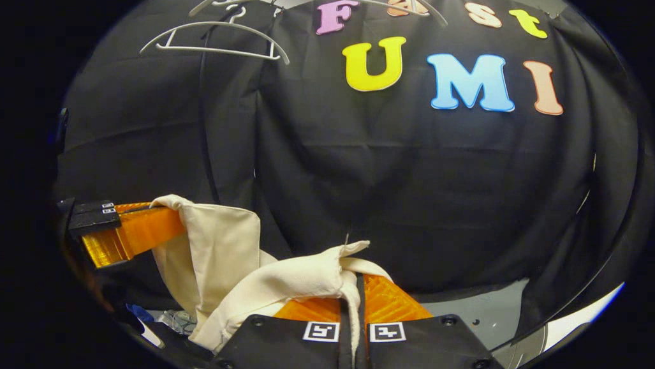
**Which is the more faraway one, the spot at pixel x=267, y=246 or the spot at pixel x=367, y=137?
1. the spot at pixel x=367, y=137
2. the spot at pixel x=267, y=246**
2

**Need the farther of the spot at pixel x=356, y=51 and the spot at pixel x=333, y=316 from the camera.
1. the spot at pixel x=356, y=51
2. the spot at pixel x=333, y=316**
1

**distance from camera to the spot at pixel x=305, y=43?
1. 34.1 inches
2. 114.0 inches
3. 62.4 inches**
1

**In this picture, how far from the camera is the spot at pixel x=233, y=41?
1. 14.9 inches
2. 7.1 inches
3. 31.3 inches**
3

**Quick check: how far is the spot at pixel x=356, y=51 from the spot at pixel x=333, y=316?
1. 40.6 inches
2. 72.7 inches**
1

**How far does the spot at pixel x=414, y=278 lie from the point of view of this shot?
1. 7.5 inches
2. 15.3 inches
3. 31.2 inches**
3

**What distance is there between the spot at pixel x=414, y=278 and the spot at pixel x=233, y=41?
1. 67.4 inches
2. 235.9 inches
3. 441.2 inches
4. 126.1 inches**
1

